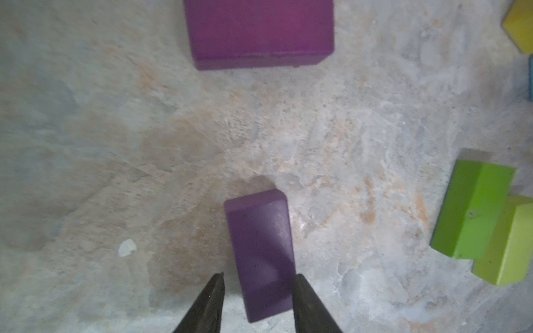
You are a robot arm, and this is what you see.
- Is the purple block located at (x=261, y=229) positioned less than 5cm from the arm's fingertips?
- Yep.
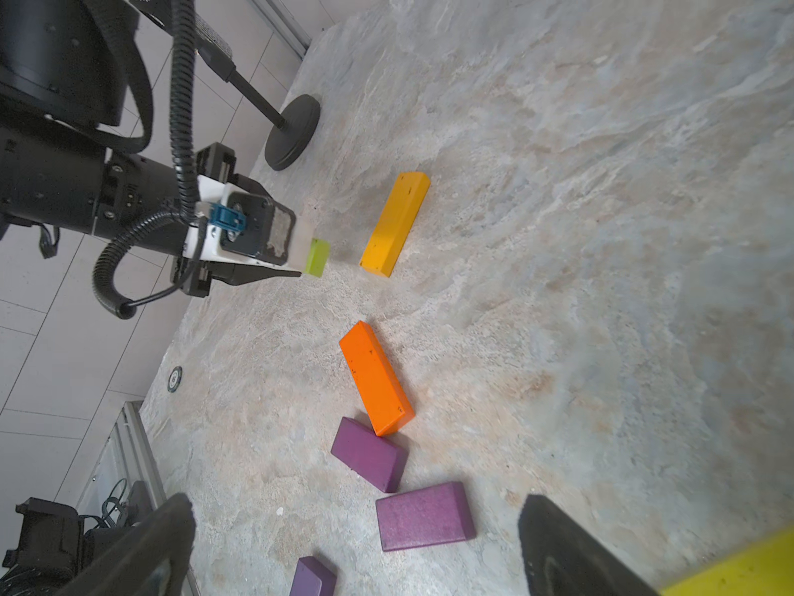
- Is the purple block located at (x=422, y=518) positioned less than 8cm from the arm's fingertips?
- Nope.
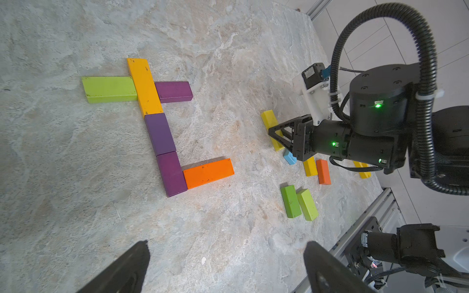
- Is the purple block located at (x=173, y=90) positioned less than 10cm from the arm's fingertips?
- Nope.
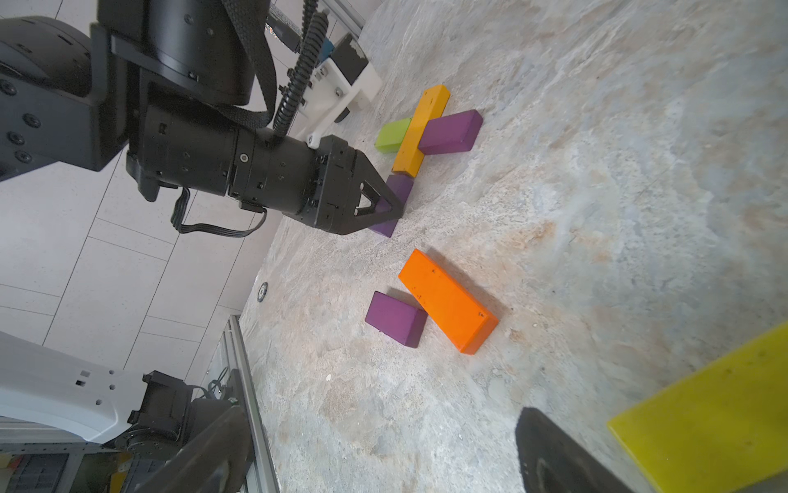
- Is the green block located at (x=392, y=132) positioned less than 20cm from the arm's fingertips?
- Nope.
